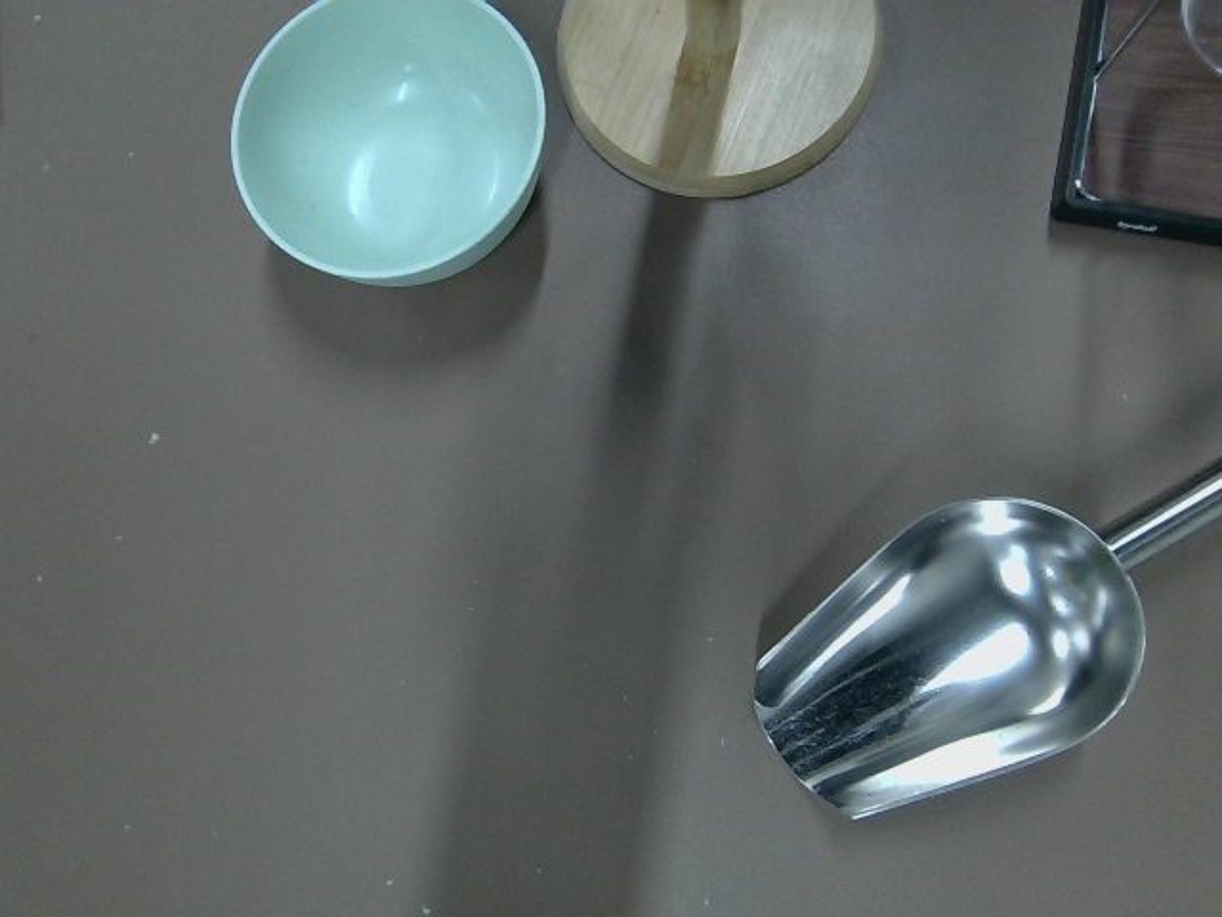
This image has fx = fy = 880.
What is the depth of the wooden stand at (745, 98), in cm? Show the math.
Real span ≈ 13.8 cm
Edges: (566, 98), (867, 98)
Apparent span = 867 − 566 = 301 px
Depth = focal length × real span / apparent span = 880 × 13.8 / 301 = 40.3 cm
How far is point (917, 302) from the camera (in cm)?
38.9
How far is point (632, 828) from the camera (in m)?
0.37
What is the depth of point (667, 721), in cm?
37.4
